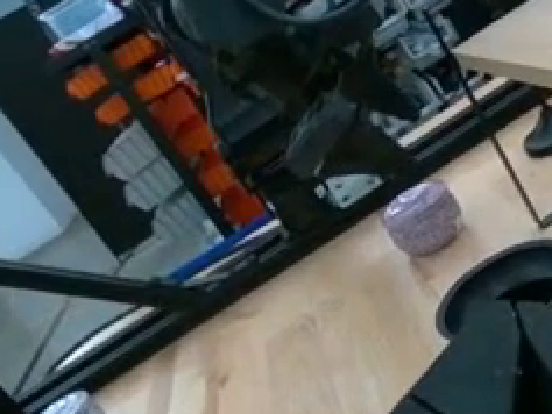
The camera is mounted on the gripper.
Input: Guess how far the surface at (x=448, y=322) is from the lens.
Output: About 156 mm from the camera.
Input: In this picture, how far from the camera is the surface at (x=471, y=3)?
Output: About 2350 mm.
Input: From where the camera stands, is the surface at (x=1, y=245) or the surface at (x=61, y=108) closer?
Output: The surface at (x=61, y=108) is closer to the camera.
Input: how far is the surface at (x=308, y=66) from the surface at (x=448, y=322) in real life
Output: Around 404 mm, point to point.
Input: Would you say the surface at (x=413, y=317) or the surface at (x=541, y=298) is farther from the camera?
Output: The surface at (x=413, y=317) is farther.
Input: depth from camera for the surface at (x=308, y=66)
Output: Looks like 540 mm.
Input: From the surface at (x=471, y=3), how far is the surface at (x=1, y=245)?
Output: Around 3473 mm, point to point.
